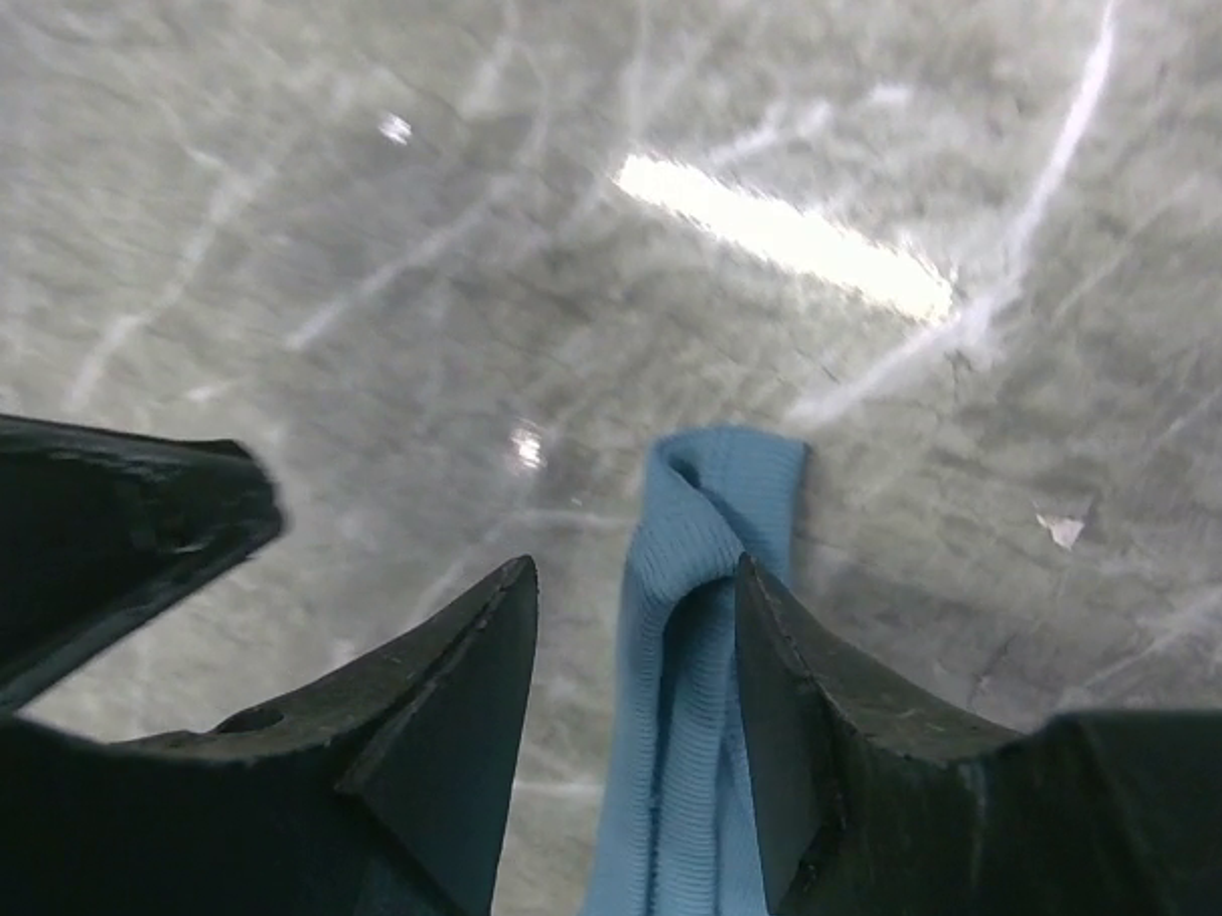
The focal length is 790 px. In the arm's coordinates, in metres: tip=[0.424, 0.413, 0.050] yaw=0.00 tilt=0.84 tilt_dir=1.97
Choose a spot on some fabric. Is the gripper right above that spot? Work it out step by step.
Fabric: pixel (677, 894)
Spot straight below the gripper: (657, 564)
Gap right in the image ≈ 0.000 m
Gap up in the image ≈ -0.078 m
Image right, in the arm's axes = (cos(yaw), sin(yaw)) = (cos(0.00), sin(0.00)) = (1.000, 0.000)
Image up, in the arm's axes = (-sin(yaw), cos(yaw)) = (0.000, 1.000)
Move = gap right × image right + gap up × image up = 0.000 × (1.000, 0.000) + (-0.078) × (0.000, 1.000) = (0.000, -0.078) m
Goal = tip + move = (0.424, 0.413) + (0.000, -0.078) = (0.424, 0.335) m
Distance to move = √(0.000² + (-0.078)²) = 0.078 m
Lined up (within 0.02 m)? 0.078 ≥ 0.02, so no
